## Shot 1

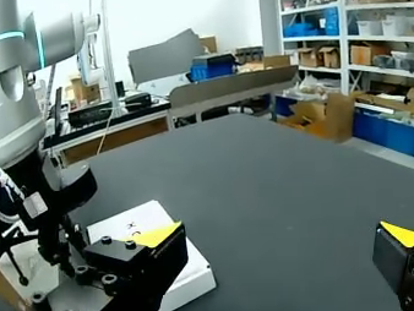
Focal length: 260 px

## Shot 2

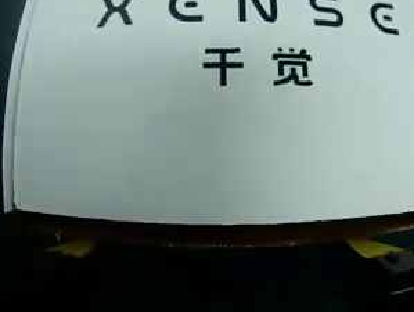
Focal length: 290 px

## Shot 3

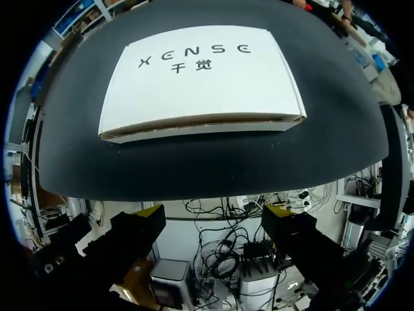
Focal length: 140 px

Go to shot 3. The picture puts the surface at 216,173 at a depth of 0.14 m.
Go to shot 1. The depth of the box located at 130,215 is 0.41 m.
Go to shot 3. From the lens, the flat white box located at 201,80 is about 0.10 m away.
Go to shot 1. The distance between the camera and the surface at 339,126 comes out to 2.21 m.
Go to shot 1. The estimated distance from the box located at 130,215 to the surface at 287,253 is 0.25 m.
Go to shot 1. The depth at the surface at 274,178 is 0.52 m.
